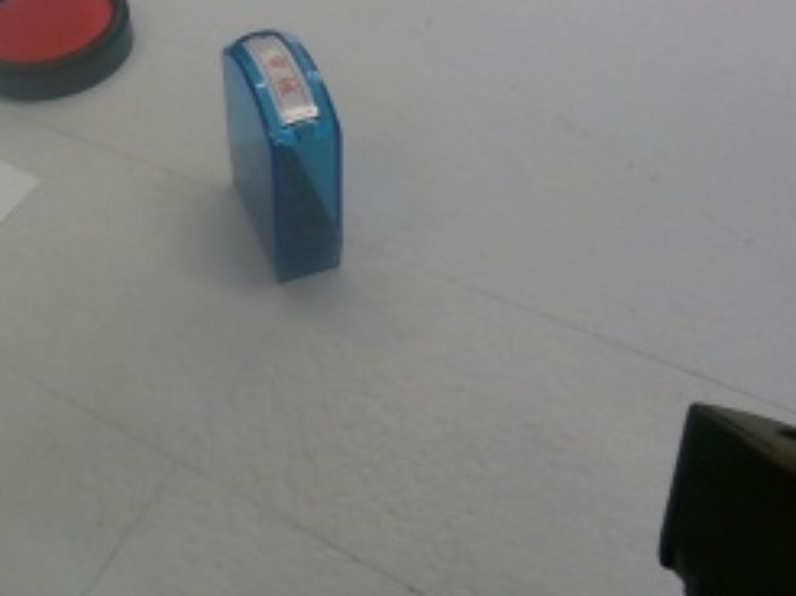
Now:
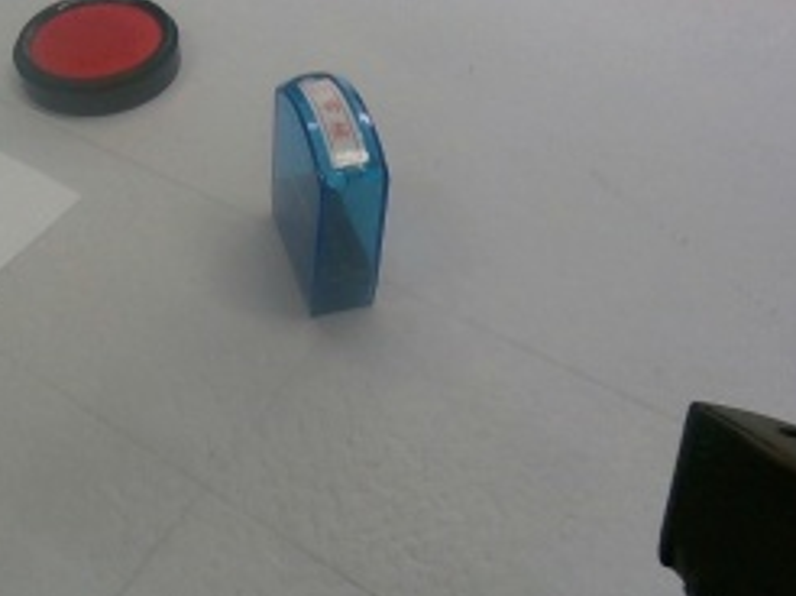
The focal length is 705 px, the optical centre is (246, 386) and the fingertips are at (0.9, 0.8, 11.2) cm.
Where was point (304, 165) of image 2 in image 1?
[255, 126]
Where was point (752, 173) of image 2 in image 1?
[720, 104]
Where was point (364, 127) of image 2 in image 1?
[312, 82]
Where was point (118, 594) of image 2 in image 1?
[96, 575]
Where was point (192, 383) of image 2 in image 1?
[161, 359]
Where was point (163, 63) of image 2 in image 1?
[114, 39]
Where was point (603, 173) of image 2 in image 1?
[568, 116]
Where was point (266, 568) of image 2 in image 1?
[245, 538]
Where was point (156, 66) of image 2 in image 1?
[108, 43]
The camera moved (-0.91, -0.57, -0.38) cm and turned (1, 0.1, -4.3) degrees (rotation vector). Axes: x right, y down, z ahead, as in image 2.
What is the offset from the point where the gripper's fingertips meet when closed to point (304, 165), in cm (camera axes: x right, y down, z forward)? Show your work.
In image 1: (255, 126)
Lens distortion: small
Without the rotation = (255, 126) rotated by (-1, -0.1, 4.3) degrees = (273, 141)
Disparity in x = 273 − 304 = -31 px
Pixels from centre = 273 − 246 = 27 px
Depth = (focal length × move right − pixels from centre × move ahead) ÷ disparity = (705 × (-0.91) − 27 × (-0.38)) ÷ (-31) = (-641.55 − (-10.26)) ÷ (-31) = -631.29 ÷ (-31) = 20.4 cm
Right of the camera = (x − centre x) × depth ÷ focal length = (304 − 246) × 20.4 ÷ 705 = 1.7 cm
Down from the camera = (y − centre y) × depth ÷ focal length = (165 − 386) × 20.4 ÷ 705 = -6.4 cm
Offset = (right, down, depth) − fingertips = (1.7, -6.4, 20.4) − (0.9, 0.8, 11.2) = (0.8, -7.2, 9.2) cm
Would the fingertips close on that exact spot? no
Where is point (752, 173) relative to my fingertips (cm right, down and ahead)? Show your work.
In image 1: (720, 104)
Lens distortion: small
Without the rotation = (720, 104) rotated by (-1, -0.1, 4.3) degrees = (734, 154)
Disparity in y = 154 − 173 = -19 px
Pixels from centre = 154 − 386 = -232 px
Depth = (focal length × move down − pixels from centre × move ahead) ÷ disparity = (705 × (-0.57) − (-232) × (-0.38)) ÷ (-19) = (-401.85 − 88.16) ÷ (-19) = -490.01 ÷ (-19) = 25.8 cm
Right of the camera ≈ 18.8 cm
Down from the camera ≈ -7.9 cm
Offset = (right, down, depth) − fingertips = (18.8, -7.9, 25.8) − (0.9, 0.8, 11.2) = (17.9, -8.7, 14.6) cm
Would the fingertips close on that exact spot? no
